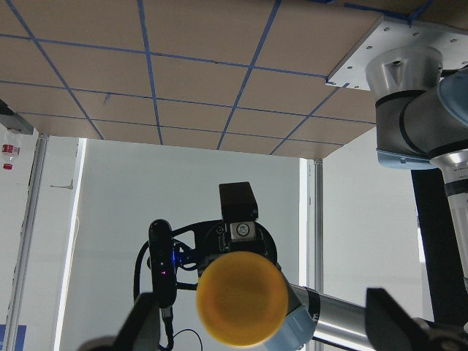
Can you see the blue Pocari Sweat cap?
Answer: no
